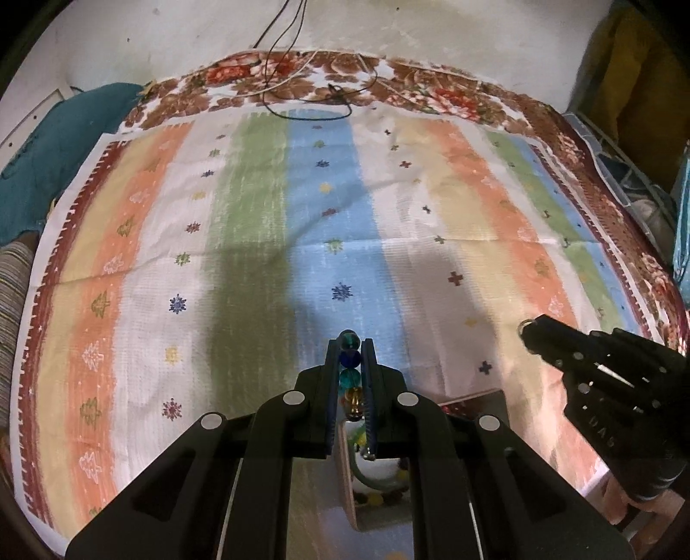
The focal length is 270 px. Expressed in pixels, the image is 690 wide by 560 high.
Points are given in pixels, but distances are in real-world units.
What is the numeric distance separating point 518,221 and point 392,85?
517mm

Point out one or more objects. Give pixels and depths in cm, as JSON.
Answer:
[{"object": "striped cloth", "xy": [268, 207], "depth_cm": 33.4}]

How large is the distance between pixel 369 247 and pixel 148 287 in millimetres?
276

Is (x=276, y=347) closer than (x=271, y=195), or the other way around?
(x=276, y=347)

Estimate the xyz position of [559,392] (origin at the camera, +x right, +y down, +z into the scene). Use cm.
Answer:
(27.6, 14.4, 24.6)

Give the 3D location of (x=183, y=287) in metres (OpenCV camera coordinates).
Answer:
(-0.188, 0.004, 0.259)

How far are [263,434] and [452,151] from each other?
577 millimetres

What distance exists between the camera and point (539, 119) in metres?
0.659

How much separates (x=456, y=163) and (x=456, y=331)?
0.354 meters

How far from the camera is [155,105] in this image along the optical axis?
1.476 feet

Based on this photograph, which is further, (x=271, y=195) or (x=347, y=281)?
(x=271, y=195)

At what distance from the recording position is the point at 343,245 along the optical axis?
1.033ft

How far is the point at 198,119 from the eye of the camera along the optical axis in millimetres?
440

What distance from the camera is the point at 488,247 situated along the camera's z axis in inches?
13.60

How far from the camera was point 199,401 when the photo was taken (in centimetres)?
20.2

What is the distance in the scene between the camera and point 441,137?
1.656 feet

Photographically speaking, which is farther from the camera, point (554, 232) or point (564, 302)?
point (554, 232)

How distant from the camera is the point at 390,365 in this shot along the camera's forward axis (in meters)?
0.253
